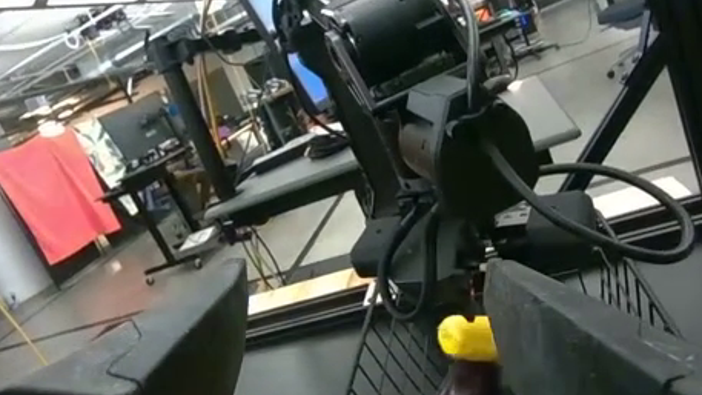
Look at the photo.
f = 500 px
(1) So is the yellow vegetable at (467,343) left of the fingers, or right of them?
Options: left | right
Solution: right
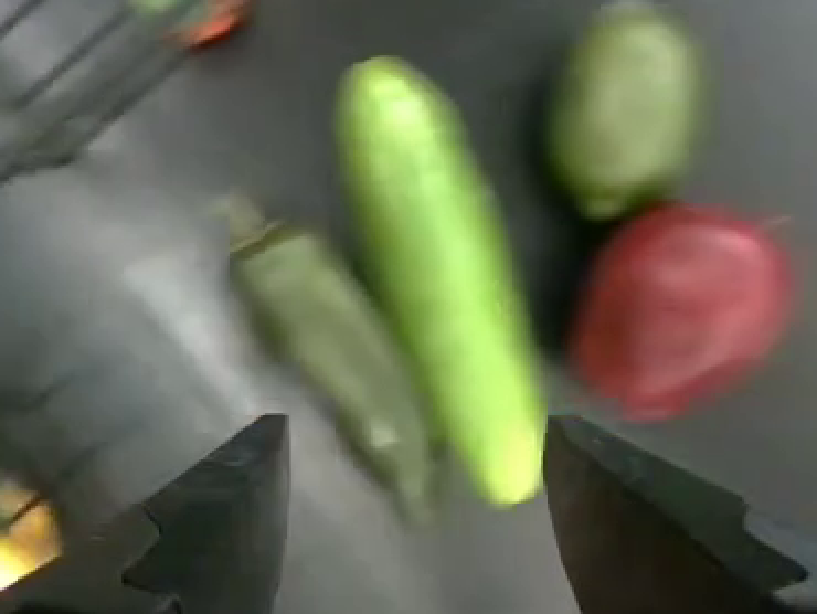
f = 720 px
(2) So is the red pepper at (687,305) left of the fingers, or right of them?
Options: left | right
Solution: right
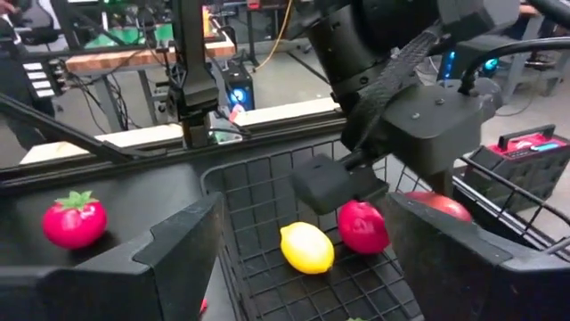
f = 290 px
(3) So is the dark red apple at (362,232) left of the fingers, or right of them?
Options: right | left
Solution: right
